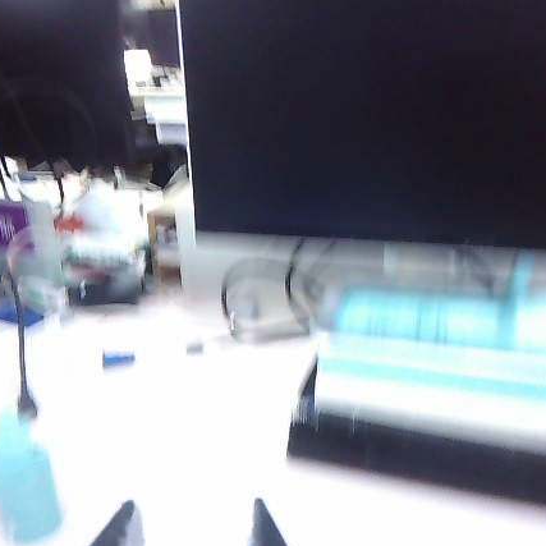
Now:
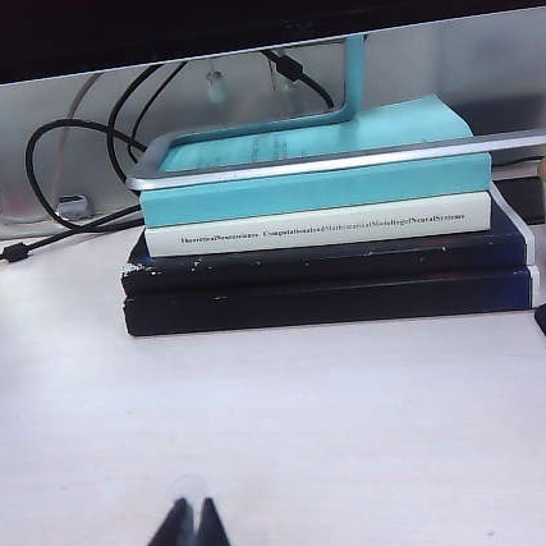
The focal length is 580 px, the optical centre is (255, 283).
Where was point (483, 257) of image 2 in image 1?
out of view
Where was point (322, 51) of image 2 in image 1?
hidden
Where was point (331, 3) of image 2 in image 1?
[514, 225]
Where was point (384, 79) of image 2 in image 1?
[545, 265]
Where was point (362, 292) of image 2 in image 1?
[498, 480]
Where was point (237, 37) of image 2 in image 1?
[425, 236]
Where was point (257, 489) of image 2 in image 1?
out of view
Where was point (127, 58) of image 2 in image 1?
[330, 234]
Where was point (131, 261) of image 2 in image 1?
[299, 397]
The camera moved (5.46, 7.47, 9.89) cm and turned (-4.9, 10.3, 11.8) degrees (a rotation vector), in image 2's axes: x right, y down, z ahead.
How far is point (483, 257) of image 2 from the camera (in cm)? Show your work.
Same point in image 1: out of view, so can't triangulate
Depth ≈ 39.4 cm
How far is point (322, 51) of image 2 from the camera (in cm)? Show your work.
Same point in image 1: hidden, so can't triangulate
Depth ≈ 55.5 cm
